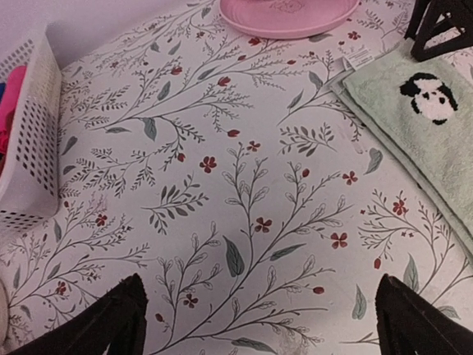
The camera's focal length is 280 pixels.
Would the black-and-white panda motif be in the half of this photo touching the neighbouring image if the neighbour went on the right?
(1) no (2) yes
2
If air were blown at the green towel near (x=455, y=145) from the outside inward toward the photo's middle, which way would the green towel near (x=455, y=145) be pushed, right or left?
(1) right (2) left
2
With pixel x growing to the right, is the black-and-white panda motif's x-coordinate smaller or larger than the gripper's in the camera image?
(1) larger (2) smaller
1
To reach the green towel near (x=455, y=145) from the image centre, should the gripper move towards or away from the image's left edge?
(1) away from (2) towards
1
